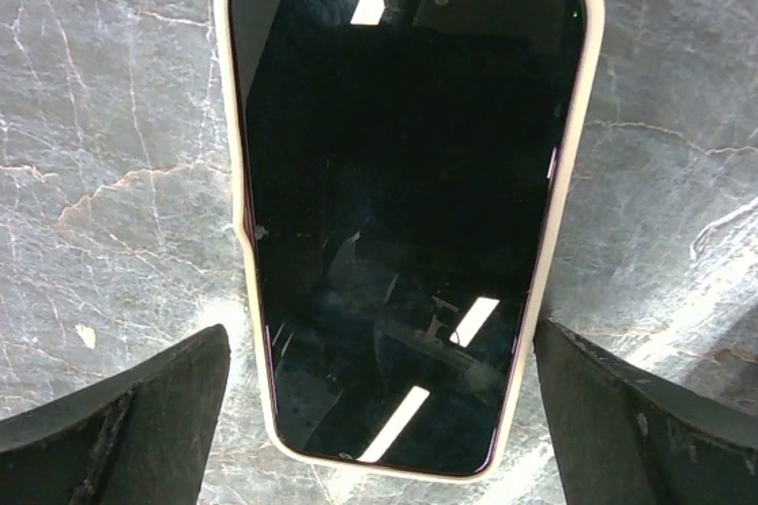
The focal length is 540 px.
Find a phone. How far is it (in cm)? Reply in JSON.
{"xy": [404, 200], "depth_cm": 12.5}
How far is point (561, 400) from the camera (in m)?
0.128
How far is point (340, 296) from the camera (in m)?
0.142
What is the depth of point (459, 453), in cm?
16.7
